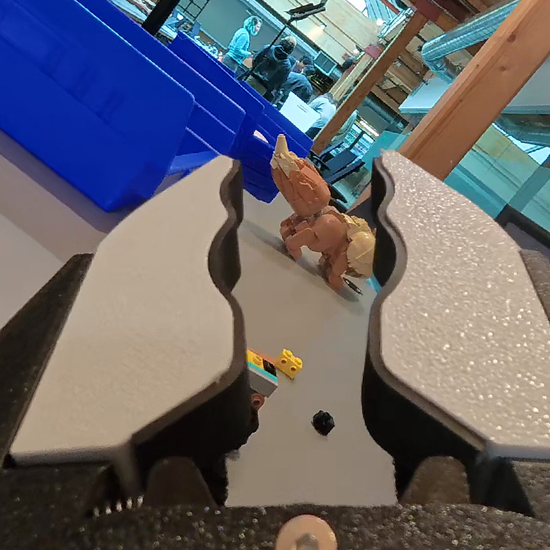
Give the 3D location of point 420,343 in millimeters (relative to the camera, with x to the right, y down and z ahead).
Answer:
(22, 9, 77)

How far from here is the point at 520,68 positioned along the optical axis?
1.70 m

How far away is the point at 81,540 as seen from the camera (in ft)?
0.19

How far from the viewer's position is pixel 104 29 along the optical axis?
12.45 inches

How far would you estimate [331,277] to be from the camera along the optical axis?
0.62 m

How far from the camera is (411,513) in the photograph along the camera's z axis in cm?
5.6

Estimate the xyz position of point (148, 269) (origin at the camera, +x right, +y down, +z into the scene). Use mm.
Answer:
(-21, -2, 92)

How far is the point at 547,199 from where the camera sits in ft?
13.96

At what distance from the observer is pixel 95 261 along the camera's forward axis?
3.74 inches

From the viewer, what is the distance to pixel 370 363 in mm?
76

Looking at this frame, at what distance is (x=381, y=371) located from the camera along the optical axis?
7.4 cm
